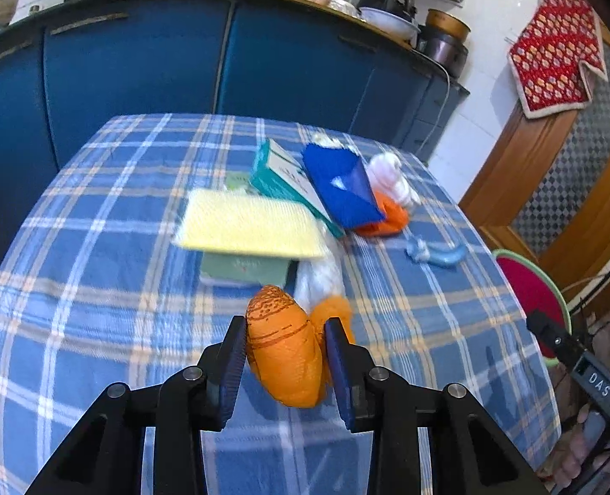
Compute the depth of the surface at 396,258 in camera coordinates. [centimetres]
23.9 centimetres
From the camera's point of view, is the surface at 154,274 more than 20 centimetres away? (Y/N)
N
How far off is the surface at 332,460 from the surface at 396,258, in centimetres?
18.3 centimetres
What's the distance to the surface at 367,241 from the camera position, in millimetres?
243 millimetres
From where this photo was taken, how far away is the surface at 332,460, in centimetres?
11.0 centimetres
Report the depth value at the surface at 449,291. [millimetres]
228 millimetres
